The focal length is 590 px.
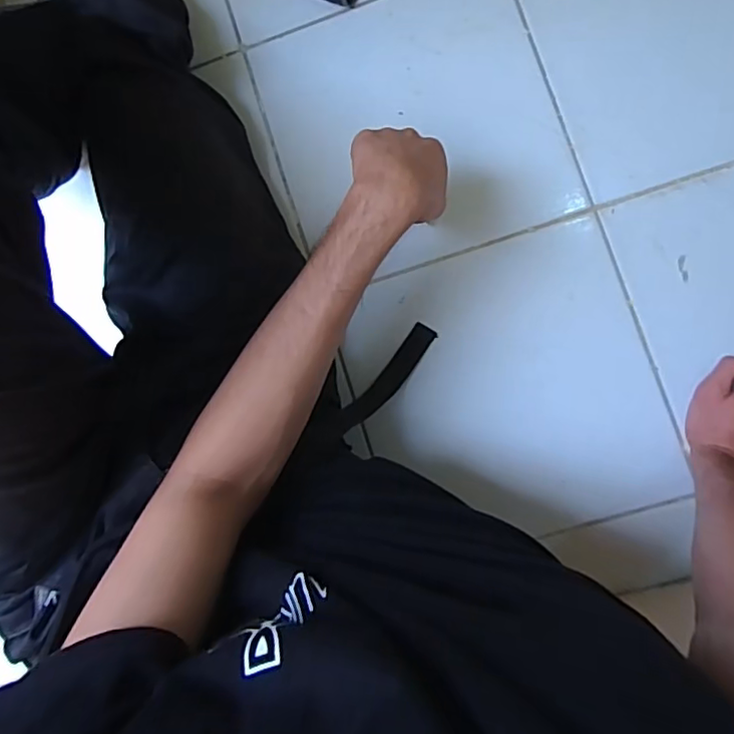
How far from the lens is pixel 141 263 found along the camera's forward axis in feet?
1.784

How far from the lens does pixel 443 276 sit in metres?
0.626

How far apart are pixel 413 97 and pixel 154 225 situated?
31.2 centimetres

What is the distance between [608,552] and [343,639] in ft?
1.398

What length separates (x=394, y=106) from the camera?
621mm

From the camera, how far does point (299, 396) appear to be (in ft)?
1.418

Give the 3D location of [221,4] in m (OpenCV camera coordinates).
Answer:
(-0.168, -0.417, 0.620)

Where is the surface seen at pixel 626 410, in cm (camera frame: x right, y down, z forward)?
(26.2, 4.0, 62.8)

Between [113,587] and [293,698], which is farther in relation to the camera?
[113,587]

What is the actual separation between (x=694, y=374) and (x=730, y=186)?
0.192 meters

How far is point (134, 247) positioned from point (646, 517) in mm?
570

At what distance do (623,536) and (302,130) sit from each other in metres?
0.540

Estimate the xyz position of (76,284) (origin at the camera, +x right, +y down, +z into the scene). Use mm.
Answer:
(-293, -85, 573)

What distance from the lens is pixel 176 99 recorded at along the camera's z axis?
53.3 centimetres

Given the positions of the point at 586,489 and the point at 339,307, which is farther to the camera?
the point at 586,489

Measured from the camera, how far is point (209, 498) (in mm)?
404

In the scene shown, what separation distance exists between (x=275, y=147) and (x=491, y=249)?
10.39 inches

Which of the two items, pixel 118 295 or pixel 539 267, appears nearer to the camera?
pixel 118 295

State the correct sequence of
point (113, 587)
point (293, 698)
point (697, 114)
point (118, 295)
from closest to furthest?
point (293, 698), point (113, 587), point (118, 295), point (697, 114)

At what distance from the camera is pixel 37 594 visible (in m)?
0.451

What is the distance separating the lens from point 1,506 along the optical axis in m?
0.373

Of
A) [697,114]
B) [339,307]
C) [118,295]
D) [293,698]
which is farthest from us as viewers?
[697,114]

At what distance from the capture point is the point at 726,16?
1.894 ft
